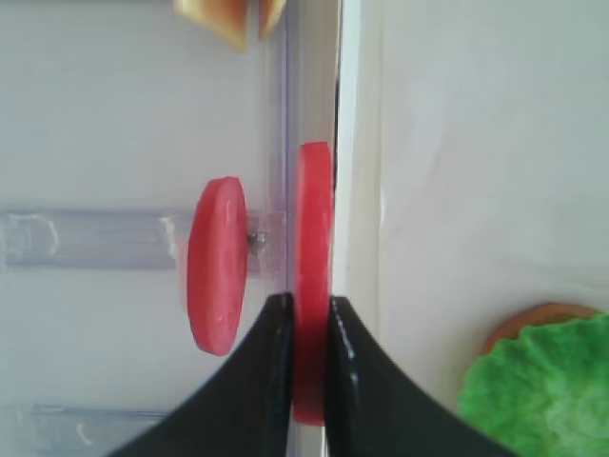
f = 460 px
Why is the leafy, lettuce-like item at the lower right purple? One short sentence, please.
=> It isn't purple; it's bright green.
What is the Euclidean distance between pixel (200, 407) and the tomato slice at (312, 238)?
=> approximately 1.7 inches
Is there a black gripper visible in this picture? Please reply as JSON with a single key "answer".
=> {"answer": "yes"}
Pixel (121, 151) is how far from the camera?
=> approximately 10.0 inches
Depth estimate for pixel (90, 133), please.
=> approximately 10.0 inches
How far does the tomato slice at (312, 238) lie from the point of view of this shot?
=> approximately 4.0 inches
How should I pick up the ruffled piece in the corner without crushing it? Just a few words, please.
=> Pinch its edge gently
